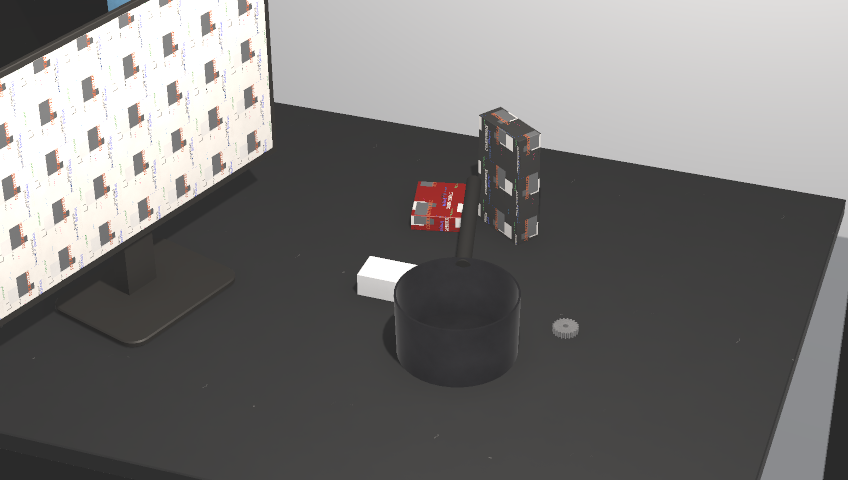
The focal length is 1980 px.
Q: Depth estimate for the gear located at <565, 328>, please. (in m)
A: Around 2.72 m.
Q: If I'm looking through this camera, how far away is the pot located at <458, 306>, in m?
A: Around 2.76 m.
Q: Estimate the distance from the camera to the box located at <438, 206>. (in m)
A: Around 2.95 m.
